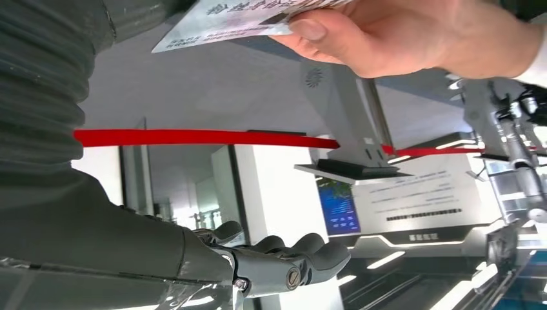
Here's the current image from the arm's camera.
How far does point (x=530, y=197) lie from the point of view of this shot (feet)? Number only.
5.1

